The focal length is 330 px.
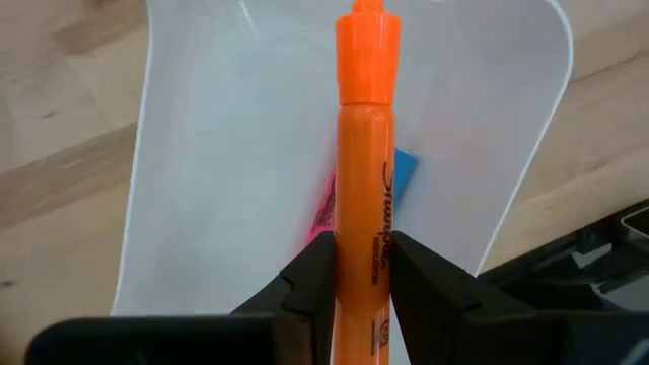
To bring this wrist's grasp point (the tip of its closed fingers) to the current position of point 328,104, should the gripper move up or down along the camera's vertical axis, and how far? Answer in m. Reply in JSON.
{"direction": "up", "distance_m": 0.064}

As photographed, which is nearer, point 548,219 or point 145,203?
point 145,203

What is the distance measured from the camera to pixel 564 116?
0.735 feet

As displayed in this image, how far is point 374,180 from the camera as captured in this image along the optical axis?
0.090 m

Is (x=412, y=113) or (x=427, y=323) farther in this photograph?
(x=412, y=113)

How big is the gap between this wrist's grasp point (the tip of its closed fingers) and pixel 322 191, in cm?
9.3

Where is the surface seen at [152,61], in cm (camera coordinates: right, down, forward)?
(-8.6, -6.2, 16.1)

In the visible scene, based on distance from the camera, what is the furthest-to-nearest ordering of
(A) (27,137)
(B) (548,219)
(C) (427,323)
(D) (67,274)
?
(B) (548,219) → (D) (67,274) → (A) (27,137) → (C) (427,323)

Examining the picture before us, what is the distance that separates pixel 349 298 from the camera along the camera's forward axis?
0.301 feet

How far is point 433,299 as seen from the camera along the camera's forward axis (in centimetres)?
6.8

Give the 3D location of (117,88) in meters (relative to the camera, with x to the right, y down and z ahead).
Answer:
(-0.104, -0.048, 0.162)

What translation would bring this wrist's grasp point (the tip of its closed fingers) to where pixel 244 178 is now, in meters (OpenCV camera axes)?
(-0.057, -0.023, 0.079)

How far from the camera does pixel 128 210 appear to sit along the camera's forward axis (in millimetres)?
182

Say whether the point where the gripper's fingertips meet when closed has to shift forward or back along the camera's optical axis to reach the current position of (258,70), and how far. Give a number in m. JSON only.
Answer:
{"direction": "forward", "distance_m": 0.061}

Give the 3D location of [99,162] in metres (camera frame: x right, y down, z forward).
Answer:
(-0.120, -0.012, 0.171)

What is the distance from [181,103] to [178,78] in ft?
0.041

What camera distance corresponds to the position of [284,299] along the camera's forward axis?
6.3 cm

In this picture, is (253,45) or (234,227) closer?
(253,45)

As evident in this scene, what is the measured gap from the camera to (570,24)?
201 mm

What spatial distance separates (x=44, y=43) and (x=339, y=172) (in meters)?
0.158

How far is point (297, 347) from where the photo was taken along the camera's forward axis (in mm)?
45

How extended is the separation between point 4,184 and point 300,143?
0.153 m

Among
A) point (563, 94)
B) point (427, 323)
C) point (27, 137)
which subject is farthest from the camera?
point (563, 94)

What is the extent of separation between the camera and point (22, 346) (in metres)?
0.196

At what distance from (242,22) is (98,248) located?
149 mm

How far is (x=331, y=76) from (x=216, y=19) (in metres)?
0.064

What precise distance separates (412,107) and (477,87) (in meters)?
0.044
